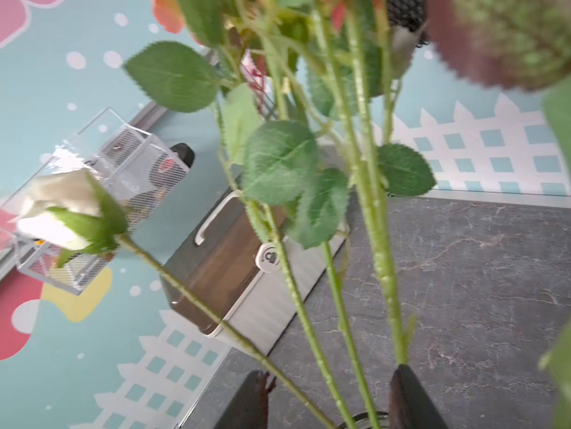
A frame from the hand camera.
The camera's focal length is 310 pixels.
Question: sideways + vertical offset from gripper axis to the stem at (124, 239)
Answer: 141 mm left, 20 mm down

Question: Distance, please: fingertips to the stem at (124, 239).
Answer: 188 mm

